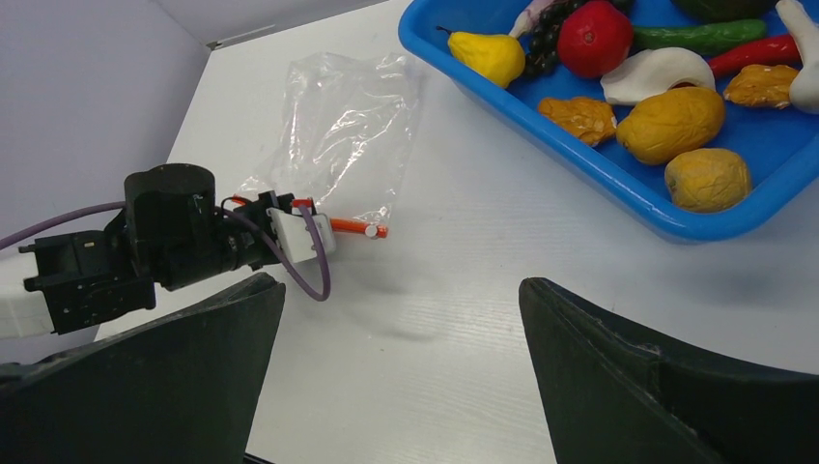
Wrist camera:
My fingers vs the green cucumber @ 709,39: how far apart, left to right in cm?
29.2 right

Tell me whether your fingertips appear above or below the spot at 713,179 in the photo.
below

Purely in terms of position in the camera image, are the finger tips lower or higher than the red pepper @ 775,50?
lower

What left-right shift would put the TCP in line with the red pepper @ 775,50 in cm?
32.9 right

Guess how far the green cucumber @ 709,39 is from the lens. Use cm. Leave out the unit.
39.5

